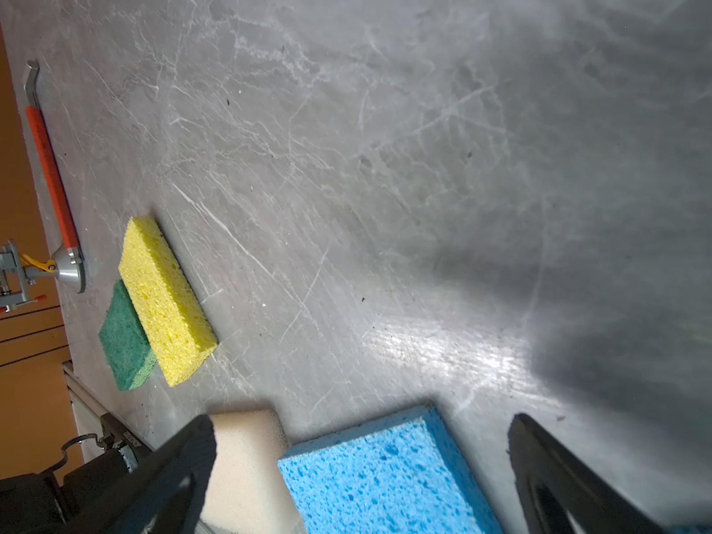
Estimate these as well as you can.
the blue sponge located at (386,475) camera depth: 146 mm
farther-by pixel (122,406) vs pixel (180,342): 173 mm
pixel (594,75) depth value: 90 mm
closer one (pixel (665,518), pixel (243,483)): pixel (665,518)
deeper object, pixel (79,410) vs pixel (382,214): pixel (79,410)
